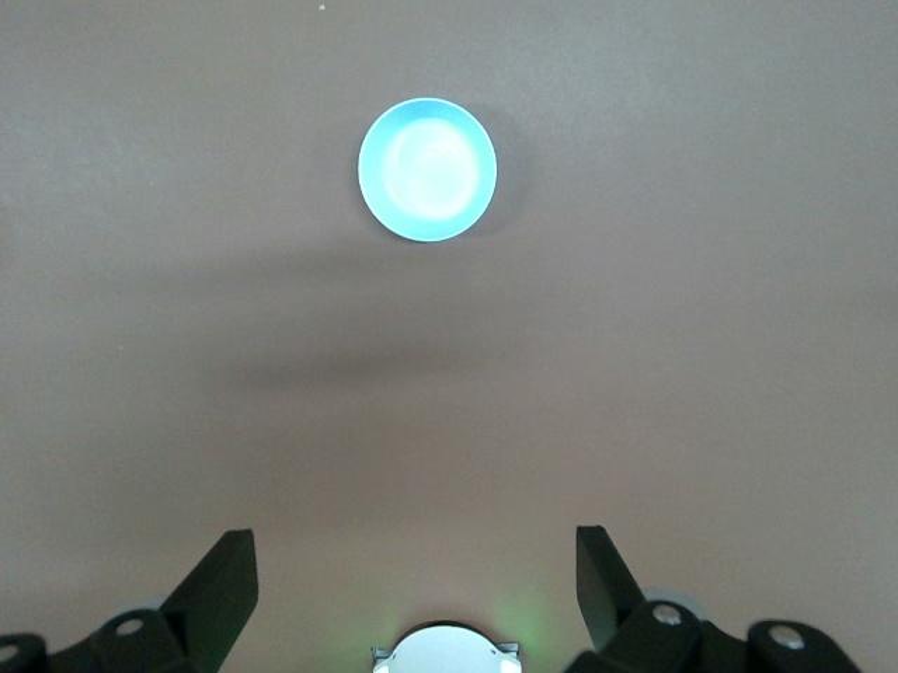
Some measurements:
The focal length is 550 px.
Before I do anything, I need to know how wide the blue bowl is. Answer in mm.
approximately 124 millimeters
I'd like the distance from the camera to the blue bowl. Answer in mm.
approximately 498 millimeters
